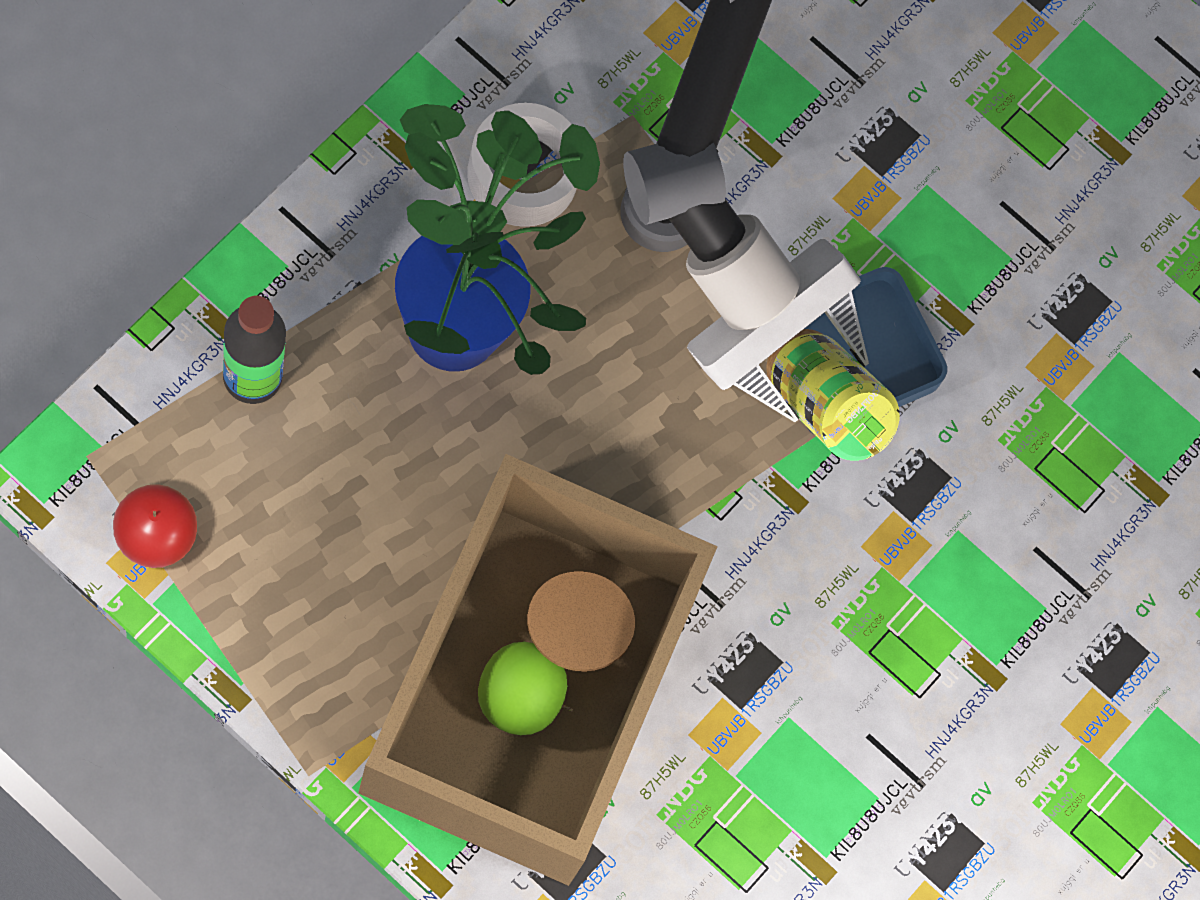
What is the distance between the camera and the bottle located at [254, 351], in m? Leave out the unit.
2.80

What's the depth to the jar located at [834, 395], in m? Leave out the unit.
2.59

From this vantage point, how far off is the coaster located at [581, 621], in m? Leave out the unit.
2.82

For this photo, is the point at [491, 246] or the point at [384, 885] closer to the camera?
point at [491, 246]

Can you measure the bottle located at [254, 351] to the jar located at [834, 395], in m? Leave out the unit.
0.53

